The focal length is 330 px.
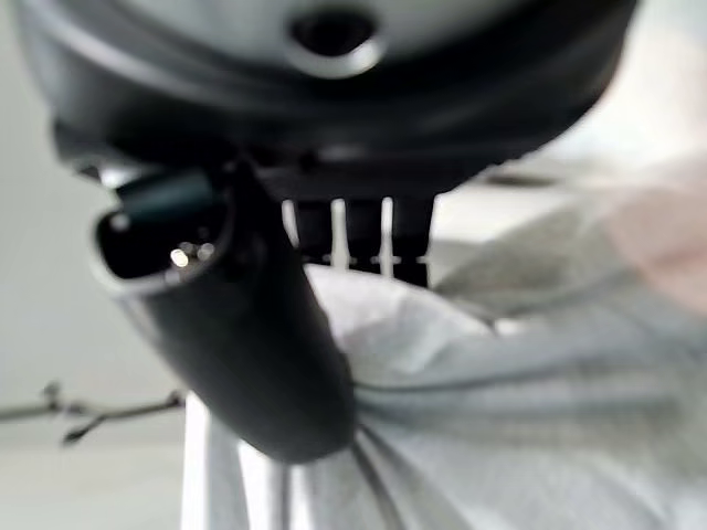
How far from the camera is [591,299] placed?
111 millimetres

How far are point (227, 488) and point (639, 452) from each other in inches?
4.83

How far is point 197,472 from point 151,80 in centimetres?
11.8

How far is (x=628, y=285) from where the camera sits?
0.112m

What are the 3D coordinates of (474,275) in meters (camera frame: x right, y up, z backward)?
(0.049, 0.000, -0.134)

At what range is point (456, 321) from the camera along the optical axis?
9.7 cm

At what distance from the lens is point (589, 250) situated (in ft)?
0.404

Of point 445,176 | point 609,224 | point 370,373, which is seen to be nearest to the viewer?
point 445,176

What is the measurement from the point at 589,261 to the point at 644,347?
1.34 inches

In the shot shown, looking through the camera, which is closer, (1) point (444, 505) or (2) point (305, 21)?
(2) point (305, 21)

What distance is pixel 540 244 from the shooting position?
0.130 metres

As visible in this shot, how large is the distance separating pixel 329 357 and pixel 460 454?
0.158 feet

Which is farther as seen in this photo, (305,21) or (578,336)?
(578,336)

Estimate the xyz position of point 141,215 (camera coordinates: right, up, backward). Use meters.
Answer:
(-0.032, 0.009, -0.050)

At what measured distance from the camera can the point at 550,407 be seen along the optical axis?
93mm

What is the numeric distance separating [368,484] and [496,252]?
9.6 cm

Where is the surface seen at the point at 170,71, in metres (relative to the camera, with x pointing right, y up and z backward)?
(-0.022, 0.025, -0.041)

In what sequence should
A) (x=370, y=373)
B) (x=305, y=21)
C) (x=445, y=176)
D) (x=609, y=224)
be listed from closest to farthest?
(x=305, y=21) → (x=445, y=176) → (x=370, y=373) → (x=609, y=224)

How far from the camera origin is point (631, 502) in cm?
8.4

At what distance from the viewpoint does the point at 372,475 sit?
3.49 inches

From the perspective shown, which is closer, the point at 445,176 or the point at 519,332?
the point at 445,176

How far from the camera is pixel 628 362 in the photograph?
9.8cm

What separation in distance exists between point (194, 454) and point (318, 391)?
7.4cm
